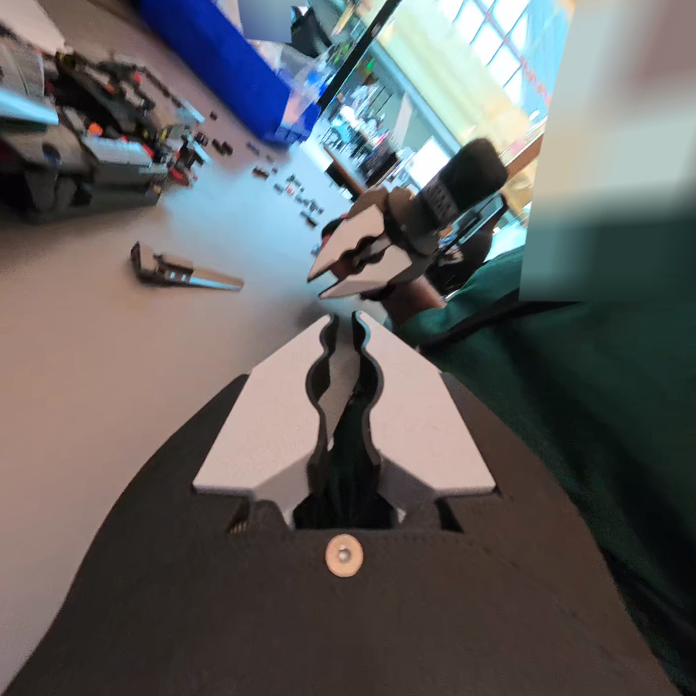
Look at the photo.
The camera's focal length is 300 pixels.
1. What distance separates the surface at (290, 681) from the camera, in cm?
The camera is 3.8 centimetres from the surface at (290, 681).
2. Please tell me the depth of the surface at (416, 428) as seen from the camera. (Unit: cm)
About 7.7 centimetres from the camera.
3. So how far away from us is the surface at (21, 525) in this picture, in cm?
10.1 centimetres from the camera.
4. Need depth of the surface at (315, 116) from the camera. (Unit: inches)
About 27.4 inches.
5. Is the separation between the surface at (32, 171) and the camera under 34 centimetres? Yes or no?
yes
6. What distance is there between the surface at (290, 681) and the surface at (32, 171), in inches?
~8.6 inches
